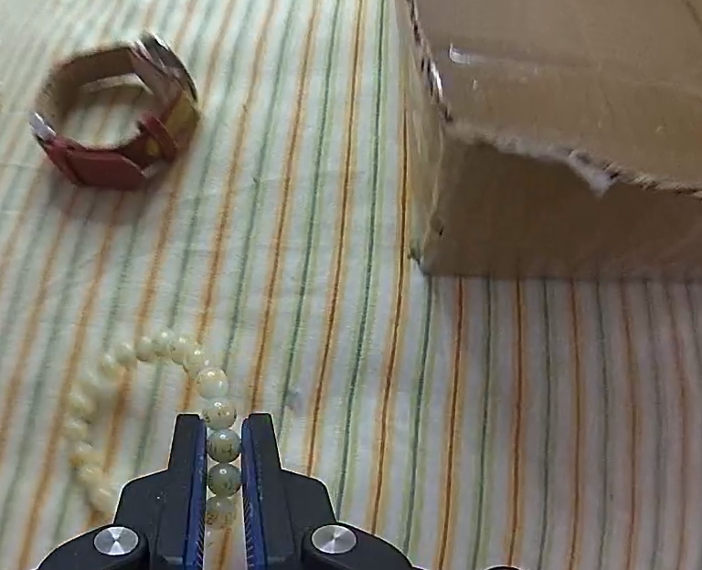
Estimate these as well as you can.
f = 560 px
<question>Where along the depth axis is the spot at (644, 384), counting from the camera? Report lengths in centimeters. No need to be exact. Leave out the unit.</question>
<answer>15</answer>
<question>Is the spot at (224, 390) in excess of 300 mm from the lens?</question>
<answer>No</answer>
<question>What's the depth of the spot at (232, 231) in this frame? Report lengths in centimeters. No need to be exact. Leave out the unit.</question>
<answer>17</answer>
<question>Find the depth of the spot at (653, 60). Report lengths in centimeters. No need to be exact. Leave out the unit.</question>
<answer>20</answer>
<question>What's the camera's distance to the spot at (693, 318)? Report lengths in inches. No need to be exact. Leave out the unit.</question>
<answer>6</answer>
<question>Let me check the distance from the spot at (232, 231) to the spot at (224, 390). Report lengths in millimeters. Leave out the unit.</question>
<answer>50</answer>
